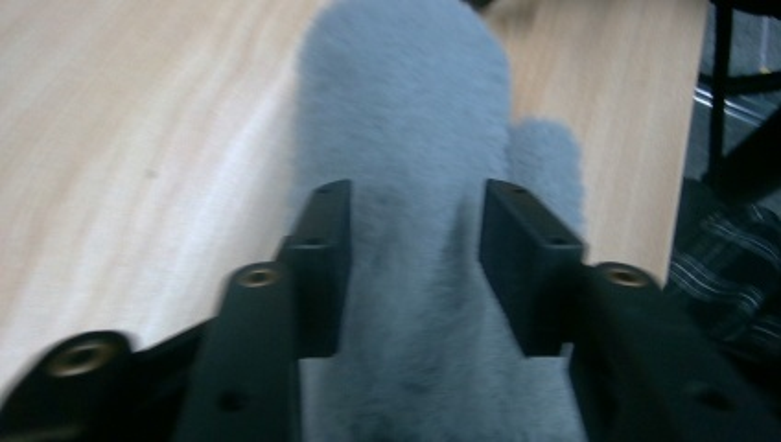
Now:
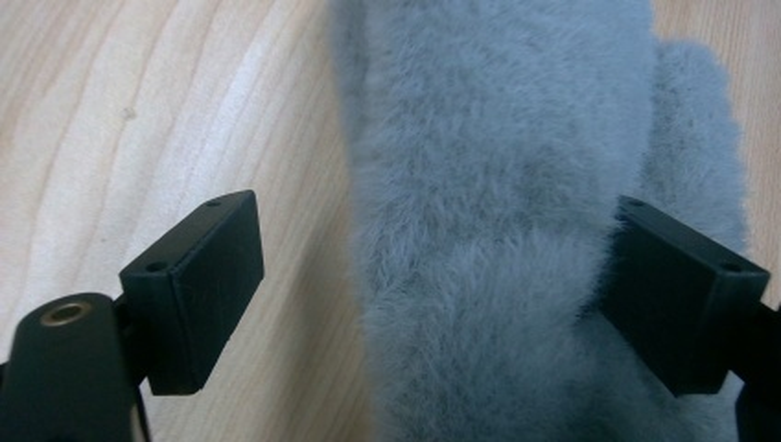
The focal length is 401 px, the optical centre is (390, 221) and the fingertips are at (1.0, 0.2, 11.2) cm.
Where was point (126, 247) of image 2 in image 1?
[139, 271]
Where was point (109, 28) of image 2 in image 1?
[144, 113]
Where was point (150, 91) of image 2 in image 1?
[169, 158]
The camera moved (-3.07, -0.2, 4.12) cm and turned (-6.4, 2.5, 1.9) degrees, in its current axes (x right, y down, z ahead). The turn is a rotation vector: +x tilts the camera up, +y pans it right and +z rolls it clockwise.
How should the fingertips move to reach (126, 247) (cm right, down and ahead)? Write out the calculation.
Same point in image 1: (139, 271)
Lens distortion: small
With the camera's turn undone = (139, 271) rotated by (6.4, -2.5, -1.9) degrees = (117, 235)
Parallax in y = 235 - 247 = -12 px
Pixels from centre = 235 - 221 = 14 px
Depth = (focal length * move down - pixels from centre * move ahead) / parallax = (401 * (-0.2) - 14 * 4.12) / (-12) = (-80.2 - 57.68) / (-12) = -137.88 / (-12) = 11.5 cm
Right of the camera = (x - centre x) * depth / focal length = (126 - 390) * 11.5 / 401 = -7.6 cm
Down from the camera = (y - centre y) * depth / focal length = (247 - 221) * 11.5 / 401 = 0.7 cm
Offset = (right, down, depth) - fingertips = (-7.6, 0.7, 11.5) - (1.0, 0.2, 11.2) = (-8.6, 0.5, 0.3) cm
Between the fingers? no
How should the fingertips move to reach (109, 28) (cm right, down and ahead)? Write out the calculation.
Same point in image 1: (144, 113)
Lens distortion: small
With the camera's turn undone = (144, 113) rotated by (6.4, -2.5, -1.9) degrees = (105, 68)
Parallax in y = 68 - 28 = 40 px
Pixels from centre = 68 - 221 = -153 px
Depth = (focal length * move down - pixels from centre * move ahead) / parallax = (401 * (-0.2) - (-153) * 4.12) / 40 = (-80.2 - (-630.36)) / 40 = 550.16 / 40 = 13.8 cm
Right of the camera = (x - centre x) * depth / focal length = (109 - 390) * 13.8 / 401 = -9.7 cm
Down from the camera = (y - centre y) * depth / focal length = (28 - 221) * 13.8 / 401 = -6.6 cm
Offset = (right, down, depth) - fingertips = (-9.7, -6.6, 13.8) - (1.0, 0.2, 11.2) = (-10.7, -6.8, 2.6) cm
Between the fingers? no
